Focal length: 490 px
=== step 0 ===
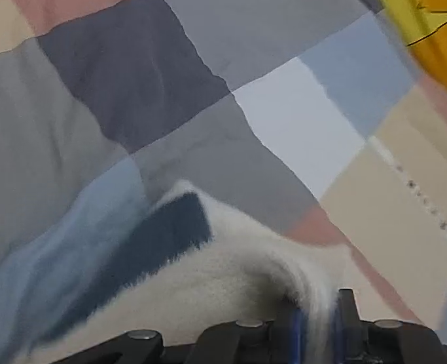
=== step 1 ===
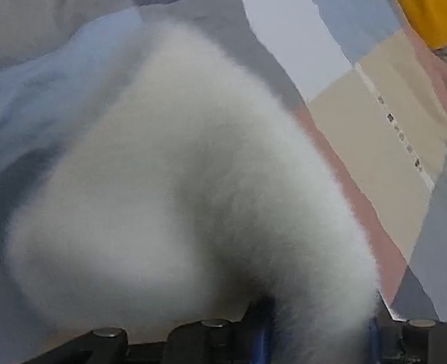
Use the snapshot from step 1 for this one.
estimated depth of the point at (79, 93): 33.9 centimeters
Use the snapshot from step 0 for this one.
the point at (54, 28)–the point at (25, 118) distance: 11.7 centimeters
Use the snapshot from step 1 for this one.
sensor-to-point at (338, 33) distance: 71.5 centimeters
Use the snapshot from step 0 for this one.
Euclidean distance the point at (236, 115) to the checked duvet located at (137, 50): 13.6 centimeters
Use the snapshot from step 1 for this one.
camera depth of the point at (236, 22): 52.3 centimeters
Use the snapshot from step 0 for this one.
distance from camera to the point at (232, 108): 55.7 centimeters
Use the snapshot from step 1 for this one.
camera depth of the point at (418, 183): 72.6 centimeters
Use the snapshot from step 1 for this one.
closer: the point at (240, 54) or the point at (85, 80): The point at (85, 80)
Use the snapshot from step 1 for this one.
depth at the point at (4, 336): 25.1 centimeters
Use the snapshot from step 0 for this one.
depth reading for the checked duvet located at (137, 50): 51.0 centimeters
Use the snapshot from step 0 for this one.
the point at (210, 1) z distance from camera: 63.2 centimeters
